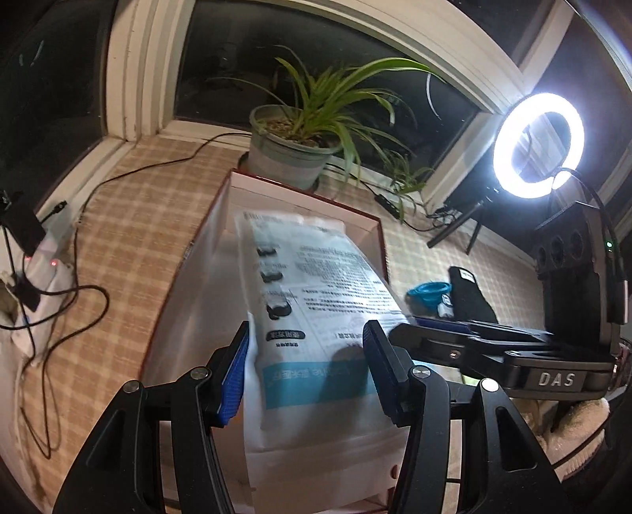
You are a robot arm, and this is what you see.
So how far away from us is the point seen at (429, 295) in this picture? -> 0.359m
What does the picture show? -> A black gripper with a white printed packet between its jaws over an open box, with a potted plant, cables and a lit ring light by dark windows.
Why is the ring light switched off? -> It isn't; the ring light is on.
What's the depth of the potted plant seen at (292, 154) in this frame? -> 0.310m
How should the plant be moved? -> Hold it by the pot and keep it upright, taking care not to bend the long leaves.
